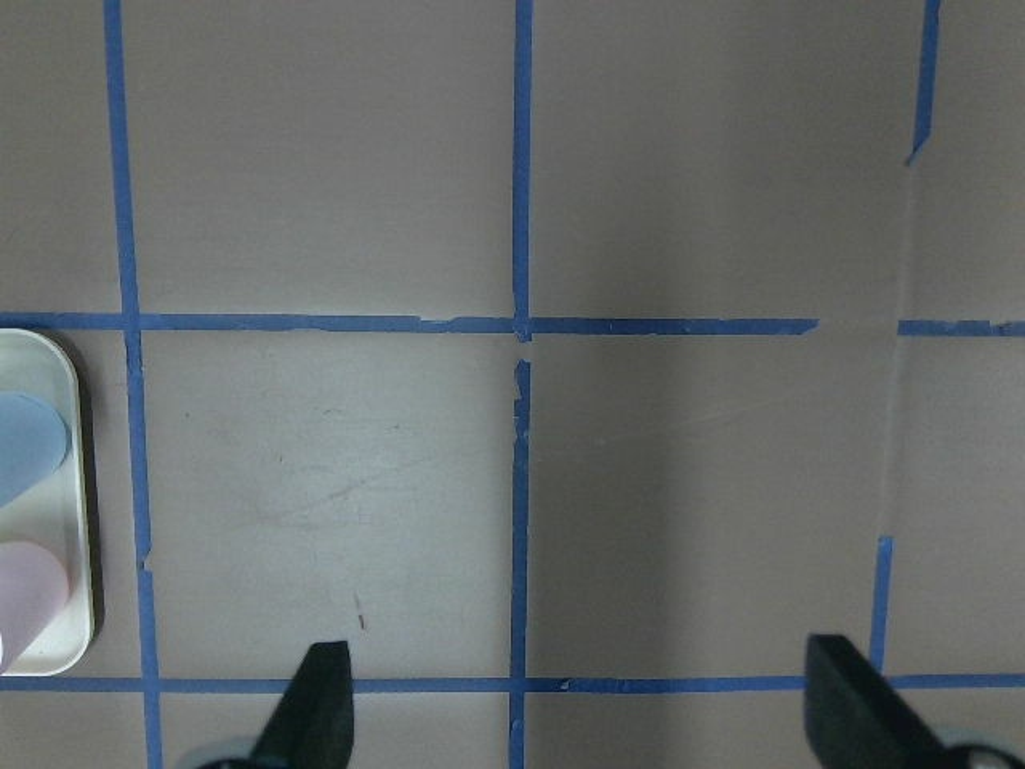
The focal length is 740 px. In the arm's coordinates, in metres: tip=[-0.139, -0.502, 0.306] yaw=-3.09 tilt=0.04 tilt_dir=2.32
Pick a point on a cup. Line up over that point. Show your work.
Cup: at (34, 577)
Spot straight below the gripper: (525, 413)
Gap right in the picture ~ -0.297 m
Gap up in the picture ~ -0.091 m
Picture right, in the arm's axes = (cos(yaw), sin(yaw)) = (cos(-3.09), sin(-3.09)) = (-0.999, -0.052)
Picture up, in the arm's axes = (-sin(yaw), cos(yaw)) = (0.052, -0.999)
Move = gap right * picture right + gap up * picture up = -0.297 * (-0.999, -0.052) + (-0.091) * (0.052, -0.999) = (0.292, 0.106) m
Target = tip + move = (-0.139, -0.502) + (0.292, 0.106) = (0.153, -0.396) m
Length of the move = sqrt(0.292**2 + 0.106**2) = 0.311 m
Lined up before moving (within 0.02 m)? 0.311 >= 0.02, so no
